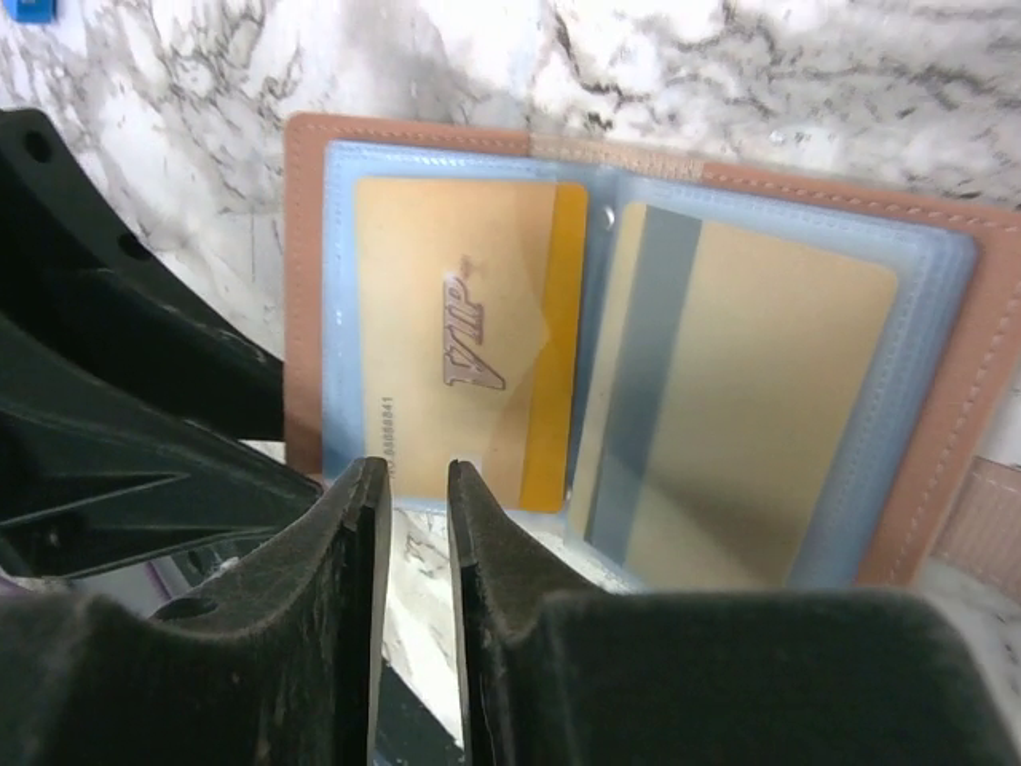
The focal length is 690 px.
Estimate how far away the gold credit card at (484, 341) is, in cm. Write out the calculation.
Real span ~ 5.2 cm
Opposite edges: (361, 332), (574, 349)
Span in the image = sqrt((574 - 361)**2 + (349 - 332)**2) = 214 px
Distance from the camera = focal length * real span / span in the image = 690 * 5.2 / 214 = 16.8 cm
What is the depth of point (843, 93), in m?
0.12
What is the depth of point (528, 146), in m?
0.15
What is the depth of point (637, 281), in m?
0.14
